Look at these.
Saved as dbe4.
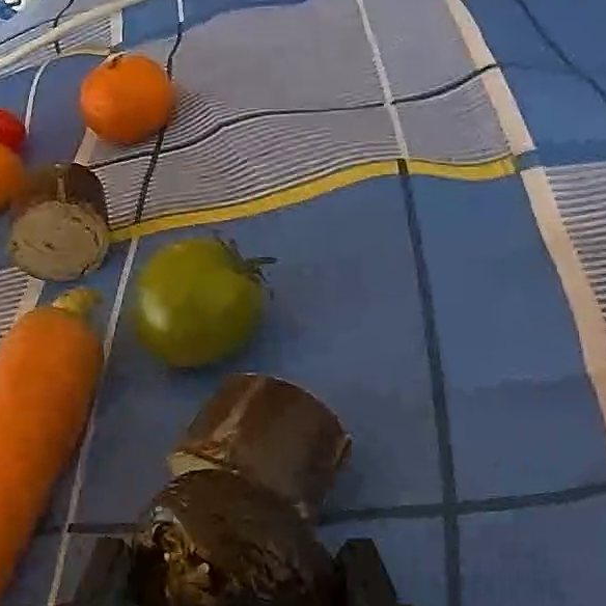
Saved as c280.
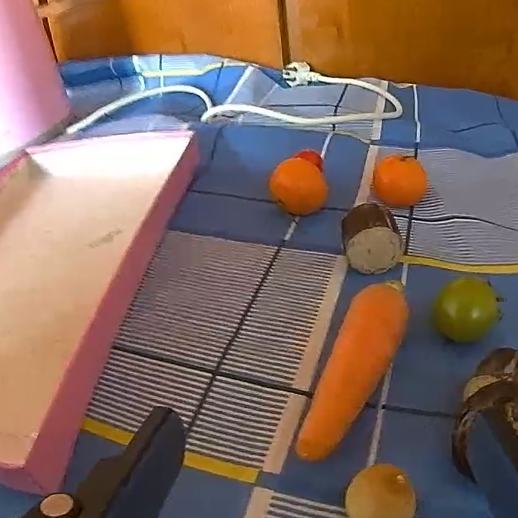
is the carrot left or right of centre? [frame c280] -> Right
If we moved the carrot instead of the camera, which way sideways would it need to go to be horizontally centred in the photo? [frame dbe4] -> Right
